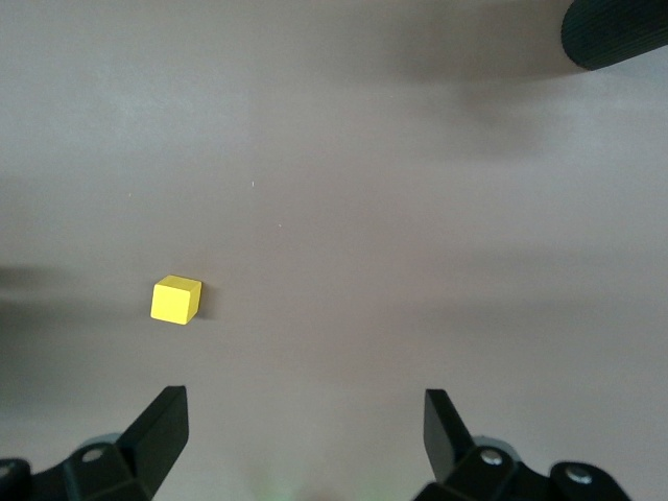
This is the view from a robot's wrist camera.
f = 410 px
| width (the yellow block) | 0.061 metres |
